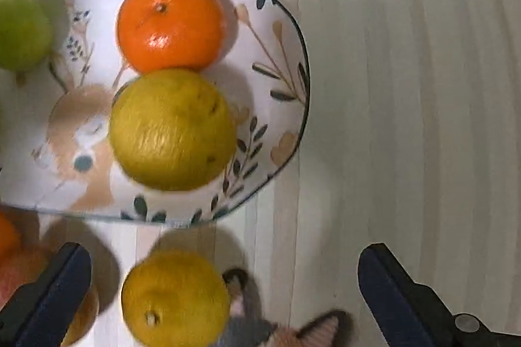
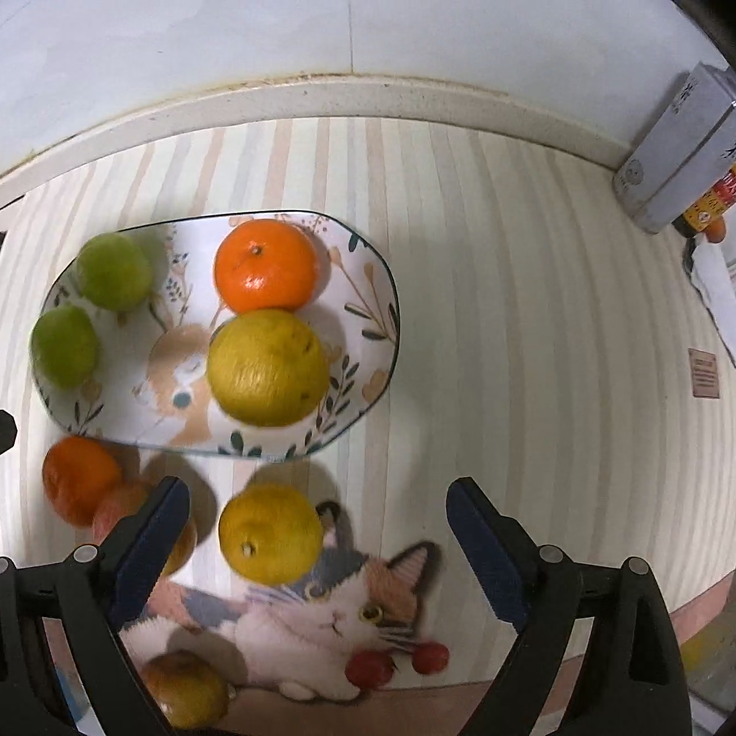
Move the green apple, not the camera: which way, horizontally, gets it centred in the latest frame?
right
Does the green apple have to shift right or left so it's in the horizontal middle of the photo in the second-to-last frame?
right
